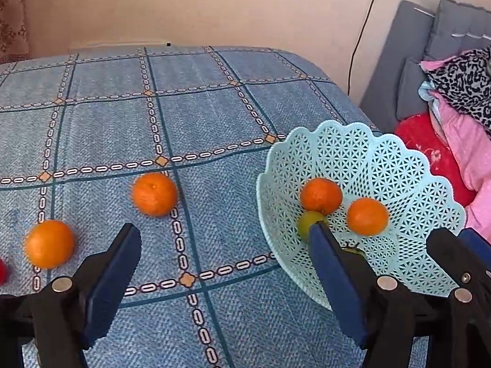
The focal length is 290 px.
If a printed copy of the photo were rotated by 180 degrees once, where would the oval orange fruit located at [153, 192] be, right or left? Right
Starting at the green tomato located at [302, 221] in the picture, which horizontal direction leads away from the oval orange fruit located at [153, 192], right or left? Right
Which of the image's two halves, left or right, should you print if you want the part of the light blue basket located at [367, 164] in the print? Right
